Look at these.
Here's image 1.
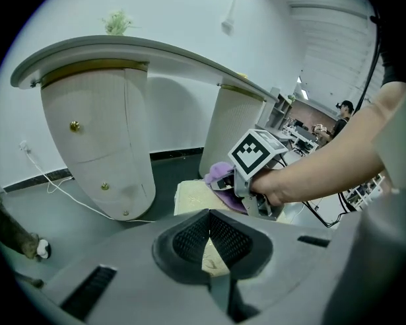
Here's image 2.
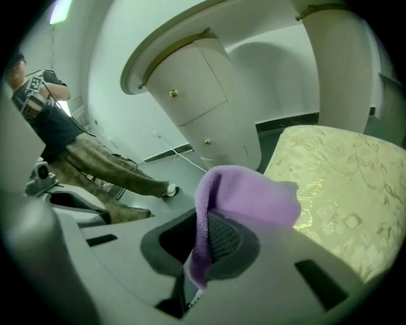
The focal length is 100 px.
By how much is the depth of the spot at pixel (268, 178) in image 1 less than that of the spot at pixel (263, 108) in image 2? 506 millimetres
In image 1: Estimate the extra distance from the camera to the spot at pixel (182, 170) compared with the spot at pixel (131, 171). About 583 millimetres
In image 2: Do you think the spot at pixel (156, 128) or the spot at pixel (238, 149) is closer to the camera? The spot at pixel (238, 149)
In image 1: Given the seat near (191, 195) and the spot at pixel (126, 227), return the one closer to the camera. The seat near (191, 195)
